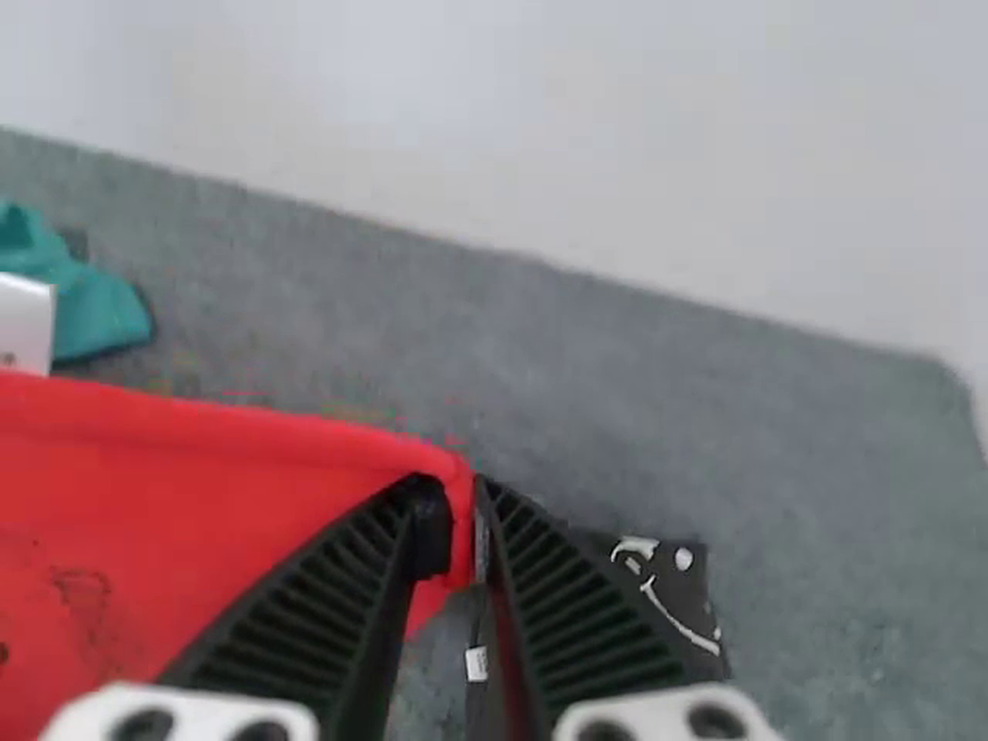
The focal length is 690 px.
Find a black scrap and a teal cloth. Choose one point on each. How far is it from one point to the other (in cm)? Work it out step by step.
Black scrap: pixel (664, 579), depth: about 40.1 cm
Teal cloth: pixel (77, 295), depth: about 39.6 cm
Difference across the image: about 37.2 cm
Depth difference = 40.1 - 39.6 = 0.5 cm
Total distance = sqrt(difference across the image^2 + depth difference^2) = sqrt(37.2^2 + 0.5^2) = 37.2 cm
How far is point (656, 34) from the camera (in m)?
0.419
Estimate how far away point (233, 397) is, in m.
0.419
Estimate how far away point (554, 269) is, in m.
0.547
